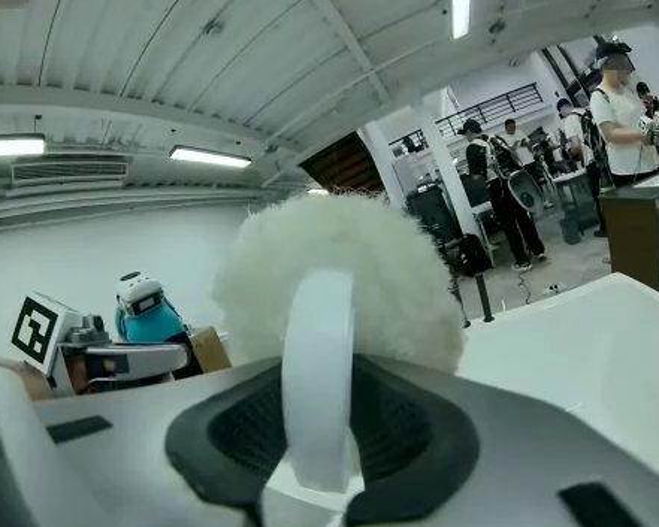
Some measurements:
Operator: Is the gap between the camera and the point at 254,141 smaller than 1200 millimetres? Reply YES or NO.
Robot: NO
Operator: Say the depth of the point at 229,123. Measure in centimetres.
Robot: 222.3 centimetres
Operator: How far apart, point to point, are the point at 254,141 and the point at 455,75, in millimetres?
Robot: 2908 millimetres
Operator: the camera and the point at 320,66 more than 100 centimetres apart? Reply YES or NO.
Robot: YES
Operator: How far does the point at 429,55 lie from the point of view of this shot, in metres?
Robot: 2.030 metres
